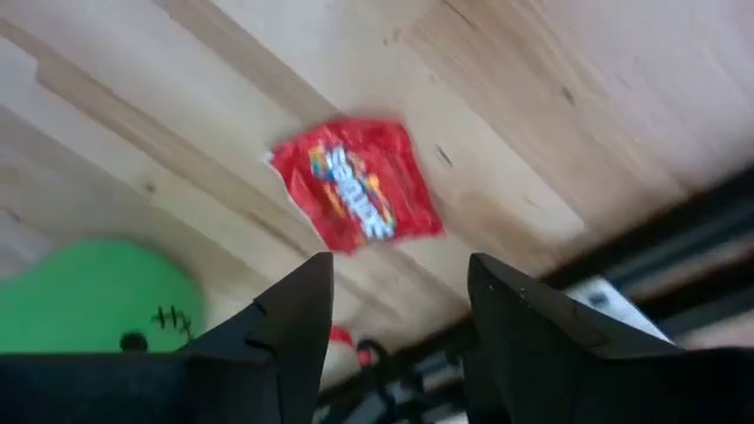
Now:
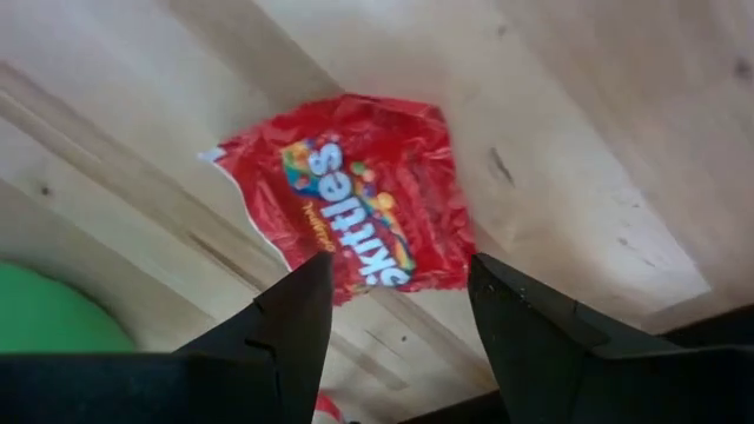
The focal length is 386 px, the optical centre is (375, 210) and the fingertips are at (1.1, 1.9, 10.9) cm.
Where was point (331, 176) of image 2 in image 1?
[340, 166]
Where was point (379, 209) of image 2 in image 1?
[371, 185]
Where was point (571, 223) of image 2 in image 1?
[492, 189]
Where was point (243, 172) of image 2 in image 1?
[285, 168]
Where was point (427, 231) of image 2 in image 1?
[402, 199]
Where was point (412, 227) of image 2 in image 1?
[392, 197]
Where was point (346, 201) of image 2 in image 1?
[350, 182]
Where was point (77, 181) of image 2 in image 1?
[172, 180]
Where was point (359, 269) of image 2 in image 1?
[362, 226]
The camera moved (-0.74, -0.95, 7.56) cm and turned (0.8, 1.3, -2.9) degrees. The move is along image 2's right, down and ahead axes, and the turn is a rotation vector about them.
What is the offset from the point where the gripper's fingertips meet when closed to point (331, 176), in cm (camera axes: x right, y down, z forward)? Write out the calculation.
Match in image 1: (340, 166)
Lens distortion: small
Corrected for the turn = (340, 166) rotated by (-0.8, -1.3, 2.9) degrees = (333, 169)
Shift in y = 169 - 176 = -7 px, too small to triangulate
Estimated depth ~ 12.0 cm
Right of the camera = (x - centre x) * depth / focal length = (331 - 375) * 12.0 / 386 = -1.4 cm
Down from the camera = (y - centre y) * depth / focal length = (176 - 210) * 12.0 / 386 = -1.1 cm
From the fingertips = (right, down, depth) - fingertips = (-1.4, -1.1, 12.0) - (1.1, 1.9, 10.9) = (-2.5, -3.0, 1.1) cm
Would closing now pinch that exact spot? no
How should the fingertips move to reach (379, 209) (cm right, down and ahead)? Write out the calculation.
Match in image 1: (371, 185)
Lens distortion: small
Corrected for the turn = (371, 185) rotated by (-0.8, -1.3, 2.9) degrees = (363, 190)
Shift in y = 190 - 209 = -19 px
Pixels from centre = 190 - 210 = -20 px
Depth = (focal length * move down - pixels from centre * move ahead) / shift = (386 * (-0.95) - (-20) * 7.56) / (-19) = (-366.7 - (-151.2)) / (-19) = -215.5 / (-19) = 11.3 cm
Right of the camera = (x - centre x) * depth / focal length = (379 - 375) * 11.3 / 386 = 0.1 cm
Down from the camera = (y - centre y) * depth / focal length = (209 - 210) * 11.3 / 386 = 0.0 cm
From the fingertips = (right, down, depth) - fingertips = (0.1, 0.0, 11.3) - (1.1, 1.9, 10.9) = (-1.0, -1.9, 0.4) cm
Would closing now pinch that exact spot? maybe
